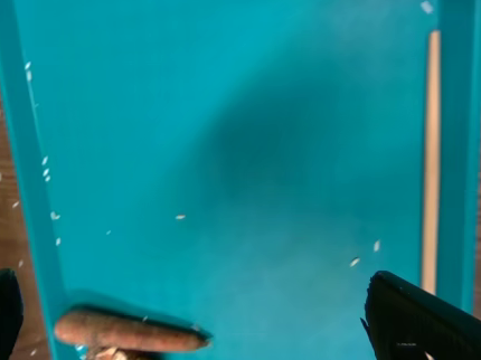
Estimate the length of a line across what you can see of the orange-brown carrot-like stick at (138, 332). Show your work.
Real span ≈ 12.2 cm
Edge pixels: (56, 324), (206, 339)
Apparent span = √((206 - 56)² + (339 - 324)²) = 151 px
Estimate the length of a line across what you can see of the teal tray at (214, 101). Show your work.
Real span ≈ 30.2 cm
Edge pixels: (15, 158), (478, 158)
Apparent span = 478 - 15 = 463 px
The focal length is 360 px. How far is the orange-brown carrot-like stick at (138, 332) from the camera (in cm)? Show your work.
Distance from the camera = focal length × real span / apparent span = 360 × 12.2 / 151 = 29.1 cm
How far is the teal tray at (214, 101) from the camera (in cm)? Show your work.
Distance from the camera = focal length × real span / apparent span = 360 × 30.2 / 463 = 23.5 cm
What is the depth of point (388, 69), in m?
0.201
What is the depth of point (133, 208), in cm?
27.2
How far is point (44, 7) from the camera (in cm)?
26.2
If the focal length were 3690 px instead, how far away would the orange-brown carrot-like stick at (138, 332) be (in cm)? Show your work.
Distance from the camera = focal length × real span / apparent span = 3690 × 12.2 / 151 = 298.1 cm
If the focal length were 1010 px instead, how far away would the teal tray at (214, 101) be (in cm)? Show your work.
Distance from the camera = focal length × real span / apparent span = 1010 × 30.2 / 463 = 65.9 cm
